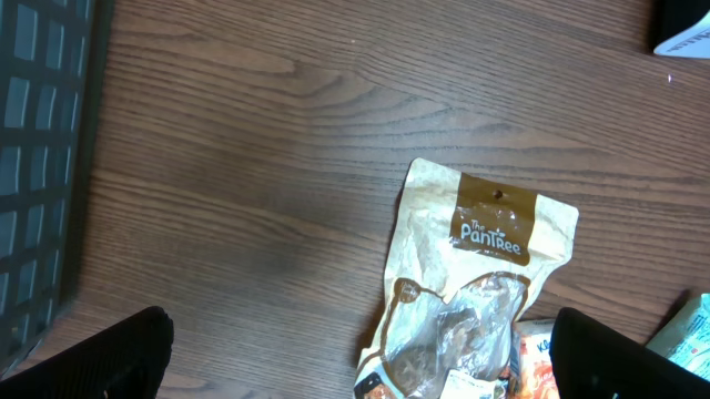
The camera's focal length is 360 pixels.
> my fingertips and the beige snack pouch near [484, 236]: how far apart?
8.6 in
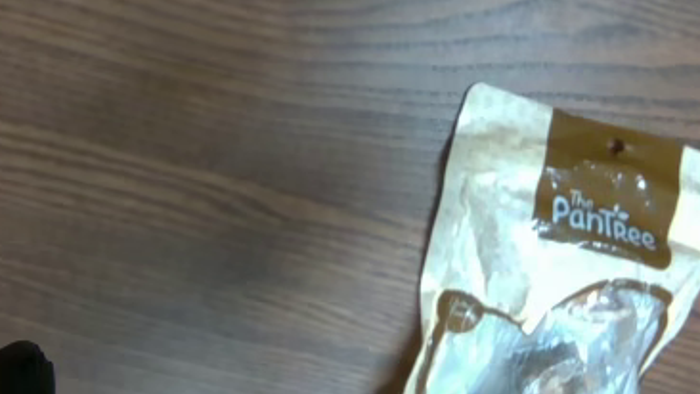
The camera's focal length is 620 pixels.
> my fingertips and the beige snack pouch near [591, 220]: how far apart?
8.7 in
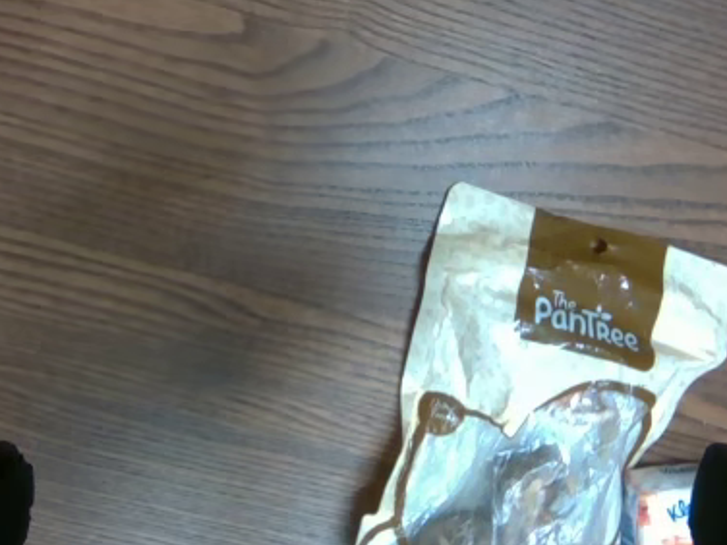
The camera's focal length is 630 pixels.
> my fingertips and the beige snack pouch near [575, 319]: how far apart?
8.7 in
